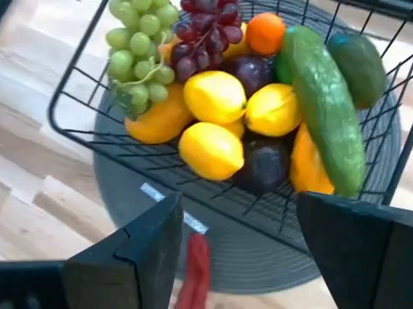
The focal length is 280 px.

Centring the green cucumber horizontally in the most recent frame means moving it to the left.
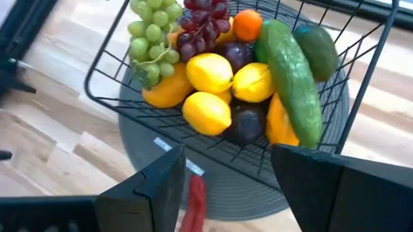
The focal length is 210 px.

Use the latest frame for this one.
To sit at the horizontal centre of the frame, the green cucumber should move left.
